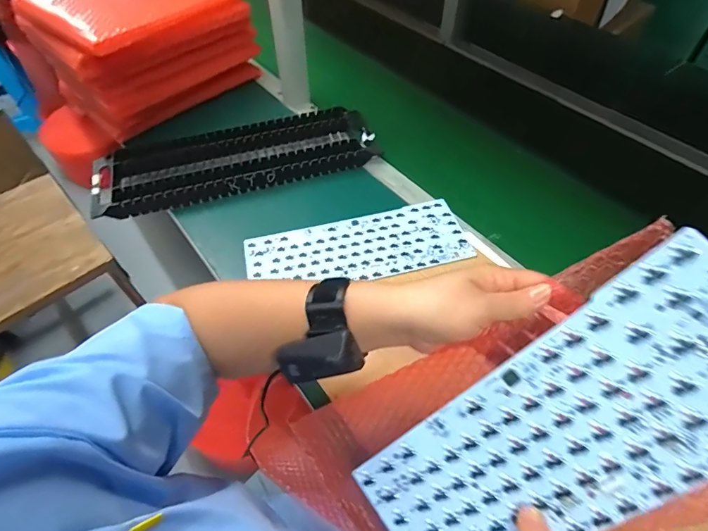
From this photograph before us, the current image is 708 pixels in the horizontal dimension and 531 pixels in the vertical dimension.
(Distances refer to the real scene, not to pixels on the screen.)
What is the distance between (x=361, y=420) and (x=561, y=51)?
1028 millimetres

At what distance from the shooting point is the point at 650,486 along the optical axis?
10.18 inches

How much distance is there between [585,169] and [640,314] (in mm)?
646

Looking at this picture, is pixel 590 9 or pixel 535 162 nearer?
pixel 535 162

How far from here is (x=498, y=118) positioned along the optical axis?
0.800m

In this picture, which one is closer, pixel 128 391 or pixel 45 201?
pixel 128 391

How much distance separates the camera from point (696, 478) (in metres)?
0.247

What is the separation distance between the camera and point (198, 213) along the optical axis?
0.640 m

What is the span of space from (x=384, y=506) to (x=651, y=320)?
25.0 cm

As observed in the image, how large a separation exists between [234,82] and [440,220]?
1.754 feet

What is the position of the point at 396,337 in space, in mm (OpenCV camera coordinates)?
(34, 58, 326)

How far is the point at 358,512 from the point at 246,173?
486 millimetres

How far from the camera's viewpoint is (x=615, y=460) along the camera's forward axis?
26.7cm

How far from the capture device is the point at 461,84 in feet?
2.529

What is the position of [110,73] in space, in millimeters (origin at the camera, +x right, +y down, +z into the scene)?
(-372, -293, 617)

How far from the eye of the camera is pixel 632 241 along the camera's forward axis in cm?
27.9

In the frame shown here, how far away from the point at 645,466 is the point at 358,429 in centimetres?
23.1

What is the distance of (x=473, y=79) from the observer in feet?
2.529

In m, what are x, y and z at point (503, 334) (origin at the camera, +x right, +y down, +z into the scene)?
(0.123, 0.057, 0.334)

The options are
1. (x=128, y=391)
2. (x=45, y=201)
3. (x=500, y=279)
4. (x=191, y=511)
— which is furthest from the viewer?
(x=45, y=201)

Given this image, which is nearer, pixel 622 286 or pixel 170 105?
pixel 622 286

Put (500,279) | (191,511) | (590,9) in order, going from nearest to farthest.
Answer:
(191,511), (500,279), (590,9)

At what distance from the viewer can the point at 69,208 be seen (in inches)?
45.24
